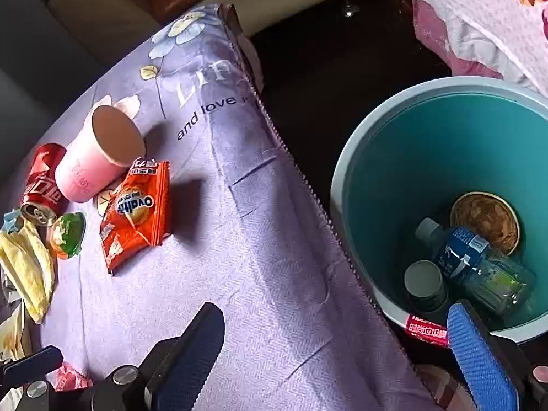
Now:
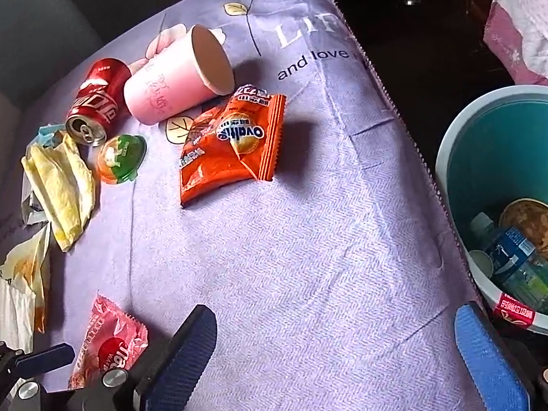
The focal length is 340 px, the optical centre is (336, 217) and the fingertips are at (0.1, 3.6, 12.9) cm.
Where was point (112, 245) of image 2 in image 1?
[70, 314]
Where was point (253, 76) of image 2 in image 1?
[158, 141]
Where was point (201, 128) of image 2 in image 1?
[113, 202]
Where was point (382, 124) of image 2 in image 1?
[262, 167]
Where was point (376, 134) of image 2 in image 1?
[255, 178]
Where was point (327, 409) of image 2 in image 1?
out of view
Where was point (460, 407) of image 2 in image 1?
out of view
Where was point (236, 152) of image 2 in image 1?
[132, 224]
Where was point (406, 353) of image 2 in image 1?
[289, 391]
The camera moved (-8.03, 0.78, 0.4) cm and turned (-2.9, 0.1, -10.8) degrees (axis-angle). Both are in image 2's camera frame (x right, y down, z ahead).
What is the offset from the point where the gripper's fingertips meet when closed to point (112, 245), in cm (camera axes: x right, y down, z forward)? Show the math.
Same point in image 1: (70, 314)
Lens distortion: too large to triangulate
Estimated depth ≈ 24.3 cm
Right of the camera ≈ -19.2 cm
Down from the camera ≈ 2.4 cm
Offset = (right, down, depth) − fingertips = (-19.2, 2.4, 24.3) − (0.1, 3.6, 12.9) = (-19.3, -1.2, 11.4) cm
If I closed now, would that point be between the fingertips? no
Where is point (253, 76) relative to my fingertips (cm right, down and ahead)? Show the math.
Same point in image 1: (158, 141)
Lens distortion: too large to triangulate
Estimated depth ≈ 28.6 cm
Right of the camera ≈ -7.6 cm
Down from the camera ≈ -13.0 cm
Offset = (right, down, depth) − fingertips = (-7.6, -13.0, 28.6) − (0.1, 3.6, 12.9) = (-7.7, -16.6, 15.7) cm
If I closed now, would that point be between the fingertips? no
